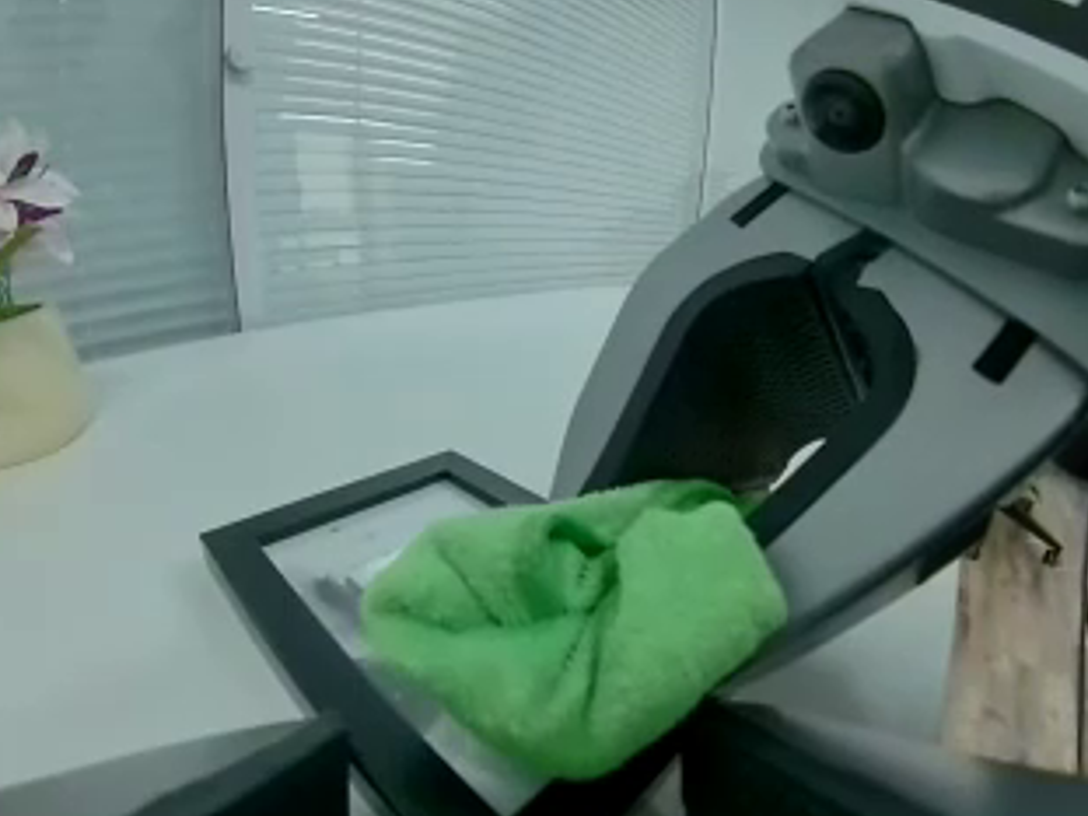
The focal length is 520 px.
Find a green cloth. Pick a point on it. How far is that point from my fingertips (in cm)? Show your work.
Where the fingertips would meet: at (541, 689), depth ~ 11.0 cm
Green cloth: at (571, 625), depth ~ 8.5 cm
Ahead = object depth - fingertip depth = 8.5 - 11.0 = -2.5 cm
Right of the fingertips ~ 0.3 cm
Down from the fingertips ~ -2.4 cm
Straight-line distance = sqrt(ahead**2 + right**2 + down**2) = sqrt((-2.5)**2 + 0.3**2 + (-2.4)**2) = 3.5 cm
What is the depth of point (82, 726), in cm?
10.2
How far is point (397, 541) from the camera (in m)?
0.176
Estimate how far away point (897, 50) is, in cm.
6.5
